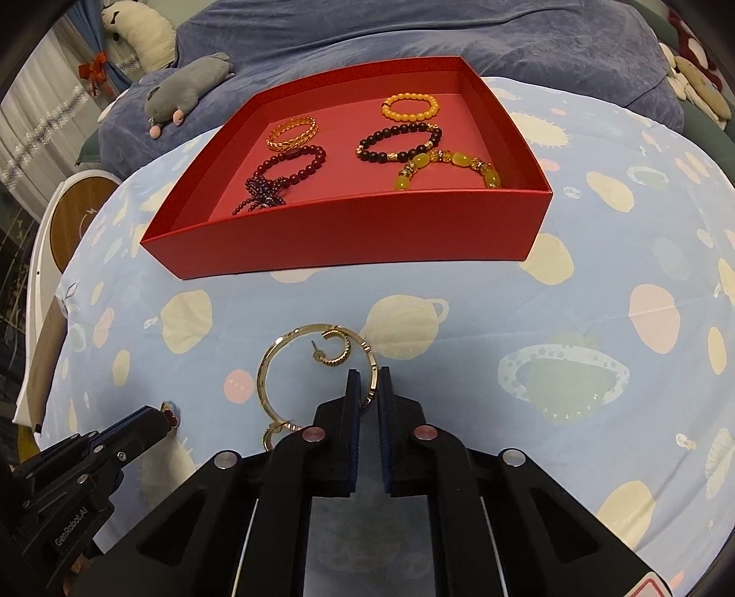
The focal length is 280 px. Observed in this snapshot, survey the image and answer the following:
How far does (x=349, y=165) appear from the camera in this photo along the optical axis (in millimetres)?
204

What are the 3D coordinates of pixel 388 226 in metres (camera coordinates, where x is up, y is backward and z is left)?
(0.037, -0.126, -0.009)

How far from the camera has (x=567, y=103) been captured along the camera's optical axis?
0.702 ft

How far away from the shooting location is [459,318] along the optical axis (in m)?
0.131

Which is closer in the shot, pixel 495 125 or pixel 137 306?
pixel 495 125

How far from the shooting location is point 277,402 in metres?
0.131

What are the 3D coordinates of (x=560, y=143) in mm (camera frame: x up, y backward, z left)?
(147, -178, -169)

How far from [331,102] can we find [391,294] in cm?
26.4

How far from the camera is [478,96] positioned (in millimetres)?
173

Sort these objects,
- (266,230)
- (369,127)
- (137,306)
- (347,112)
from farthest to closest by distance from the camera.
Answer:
(347,112) > (369,127) > (137,306) > (266,230)

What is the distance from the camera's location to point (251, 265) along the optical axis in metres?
0.163

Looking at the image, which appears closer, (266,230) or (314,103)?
(266,230)

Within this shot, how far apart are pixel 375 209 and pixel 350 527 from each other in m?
0.139

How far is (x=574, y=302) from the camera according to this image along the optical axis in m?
0.120

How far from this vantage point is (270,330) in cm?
15.0

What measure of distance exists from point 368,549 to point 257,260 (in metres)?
0.163

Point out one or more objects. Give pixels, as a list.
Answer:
- bangle [271, 363]

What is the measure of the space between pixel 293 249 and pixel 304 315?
1.42 inches
